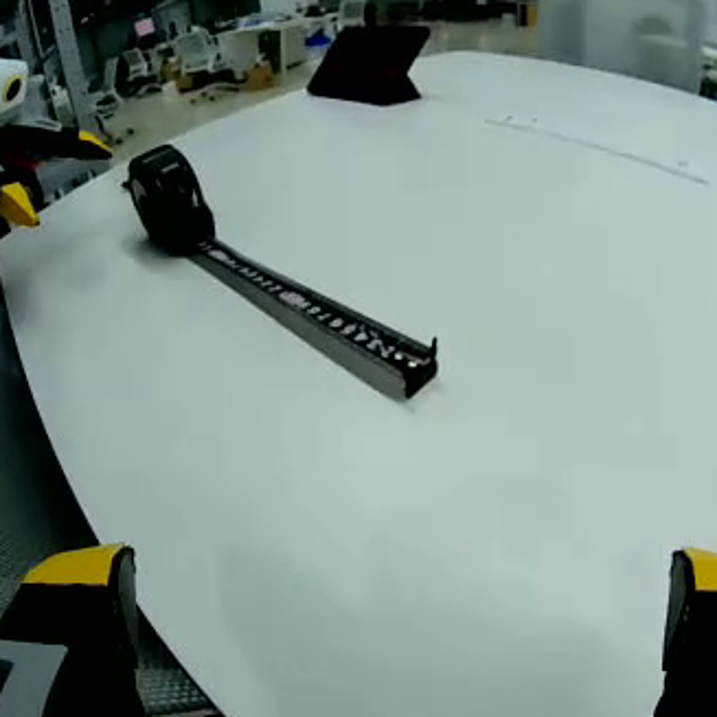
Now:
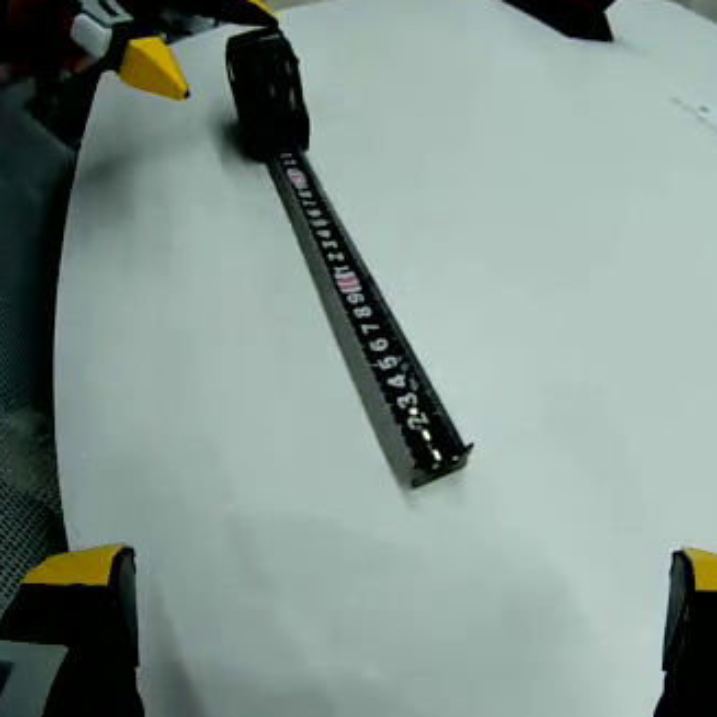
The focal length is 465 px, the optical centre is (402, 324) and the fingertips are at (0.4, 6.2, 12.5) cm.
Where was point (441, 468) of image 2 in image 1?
[420, 371]
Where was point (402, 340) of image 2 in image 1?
[351, 313]
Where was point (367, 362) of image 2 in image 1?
[333, 338]
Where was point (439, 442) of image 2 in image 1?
[410, 356]
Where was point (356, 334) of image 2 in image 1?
[316, 326]
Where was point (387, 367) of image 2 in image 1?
[348, 332]
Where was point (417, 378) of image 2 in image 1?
[374, 329]
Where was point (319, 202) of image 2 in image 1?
[243, 263]
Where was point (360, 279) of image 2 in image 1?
[301, 293]
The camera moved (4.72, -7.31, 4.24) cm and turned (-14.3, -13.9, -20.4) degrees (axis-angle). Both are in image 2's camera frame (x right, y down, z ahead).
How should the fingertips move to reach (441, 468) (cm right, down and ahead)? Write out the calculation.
Same point in image 1: (420, 371)
Lens distortion: small
With the camera's turn undone = (420, 371) rotated by (14.3, 13.9, 20.4) degrees = (537, 280)
Disparity in y = 280 − 468 = -188 px
Pixels from centre = 280 − 324 = -44 px
Depth = (focal length × move down − pixels from centre × move ahead) / disparity = (465 × (-7.31) − (-44) × 4.24) / (-188) = (-3399.15 − (-186.56)) / (-188) = -3212.59 / (-188) = 17.1 cm
Right of the camera ≈ 1.5 cm
Down from the camera ≈ 5.5 cm
From the fingertips = (right, down, depth) − fingertips = (1.5, 5.5, 17.1) − (0.4, 6.2, 12.5) = (1.1, -0.7, 4.6) cm
Between the fingers? no
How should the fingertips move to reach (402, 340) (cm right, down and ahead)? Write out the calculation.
Same point in image 1: (351, 313)
Lens distortion: small
With the camera's turn undone = (351, 313) rotated by (14.3, 13.9, 20.4) degrees = (492, 198)
Disparity in y = 198 − 340 = -142 px
Pixels from centre = 198 − 324 = -126 px
Depth = (focal length × move down − pixels from centre × move ahead) / disparity = (465 × (-7.31) − (-126) × 4.24) / (-142) = (-3399.15 − (-534.24)) / (-142) = -2864.91 / (-142) = 20.2 cm
Right of the camera = (x − centre x) × depth / focal length = (402 − 402) × 20.2 / 465 = 0.0 cm
Down from the camera = (y − centre y) × depth / focal length = (340 − 324) × 20.2 / 465 = 0.7 cm
From the fingertips = (right, down, depth) − fingertips = (0.0, 0.7, 20.2) − (0.4, 6.2, 12.5) = (-0.4, -5.5, 7.7) cm
Between the fingers? no
